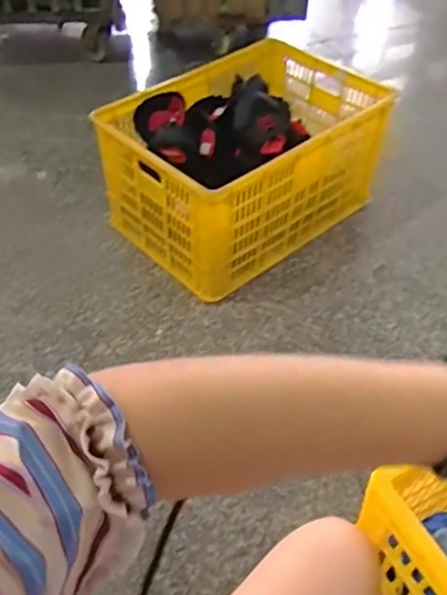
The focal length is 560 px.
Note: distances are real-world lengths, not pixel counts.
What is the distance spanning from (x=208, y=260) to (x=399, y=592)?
2.487 ft

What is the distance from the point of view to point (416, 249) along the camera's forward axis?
1.44m

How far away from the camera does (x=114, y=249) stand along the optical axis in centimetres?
139.5

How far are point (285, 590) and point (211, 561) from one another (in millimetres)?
429

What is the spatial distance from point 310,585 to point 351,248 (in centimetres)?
102.5

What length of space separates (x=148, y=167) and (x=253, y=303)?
1.245ft

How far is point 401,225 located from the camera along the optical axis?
1.50 meters

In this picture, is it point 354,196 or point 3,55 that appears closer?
point 354,196

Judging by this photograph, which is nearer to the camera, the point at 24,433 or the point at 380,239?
the point at 24,433

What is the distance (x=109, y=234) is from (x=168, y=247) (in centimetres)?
19.4

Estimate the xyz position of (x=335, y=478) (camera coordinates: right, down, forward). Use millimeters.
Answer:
(197, 320, 994)

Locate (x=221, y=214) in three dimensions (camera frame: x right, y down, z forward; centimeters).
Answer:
(-0.4, -16.2, 111.4)

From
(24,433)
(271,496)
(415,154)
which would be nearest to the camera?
(24,433)

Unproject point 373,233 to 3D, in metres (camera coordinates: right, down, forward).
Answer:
(0.379, -0.161, 1.463)

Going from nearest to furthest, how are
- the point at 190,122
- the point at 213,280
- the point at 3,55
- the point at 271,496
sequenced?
1. the point at 271,496
2. the point at 213,280
3. the point at 190,122
4. the point at 3,55

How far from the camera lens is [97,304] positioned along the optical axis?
4.157ft

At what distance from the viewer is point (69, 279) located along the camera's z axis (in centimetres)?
129.4

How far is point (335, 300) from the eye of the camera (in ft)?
4.31

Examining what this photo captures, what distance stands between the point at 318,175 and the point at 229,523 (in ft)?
2.54

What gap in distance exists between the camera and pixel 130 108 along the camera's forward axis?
1295 millimetres

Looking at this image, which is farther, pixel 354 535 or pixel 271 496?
pixel 271 496

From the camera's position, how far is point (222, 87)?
1484mm

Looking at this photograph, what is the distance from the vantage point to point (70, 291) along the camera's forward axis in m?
1.27
